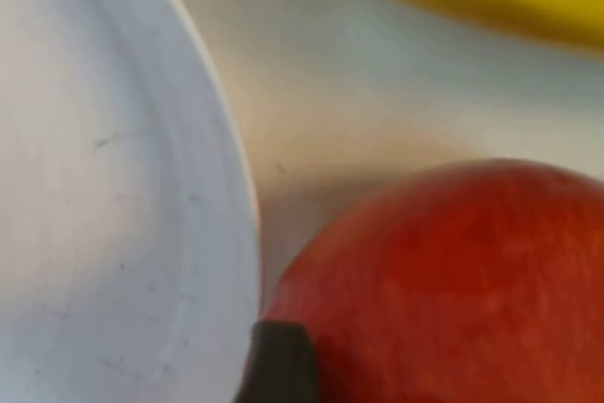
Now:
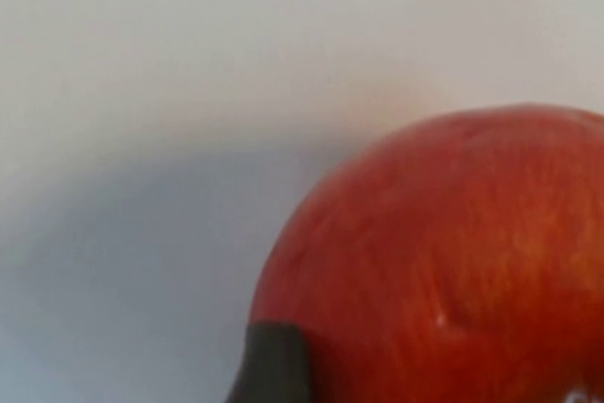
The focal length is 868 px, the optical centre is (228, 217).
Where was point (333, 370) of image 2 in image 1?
on the gripper
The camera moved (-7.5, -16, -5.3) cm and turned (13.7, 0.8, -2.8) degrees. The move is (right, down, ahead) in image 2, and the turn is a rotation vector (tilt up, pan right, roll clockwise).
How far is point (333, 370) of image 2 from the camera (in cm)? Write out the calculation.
Same point in image 1: it moves with the camera, so can't triangulate
Depth by eye ≈ 10.1 cm
